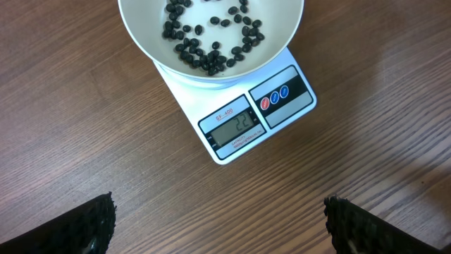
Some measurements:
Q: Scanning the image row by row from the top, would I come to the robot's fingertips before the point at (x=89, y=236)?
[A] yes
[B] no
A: [A] yes
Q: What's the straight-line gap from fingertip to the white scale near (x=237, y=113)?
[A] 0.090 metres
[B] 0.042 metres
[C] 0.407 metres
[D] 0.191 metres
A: [D] 0.191 metres
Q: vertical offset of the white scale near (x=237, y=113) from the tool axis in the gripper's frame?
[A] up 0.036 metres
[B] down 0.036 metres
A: [B] down 0.036 metres
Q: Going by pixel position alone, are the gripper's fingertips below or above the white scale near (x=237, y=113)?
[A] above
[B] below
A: [B] below
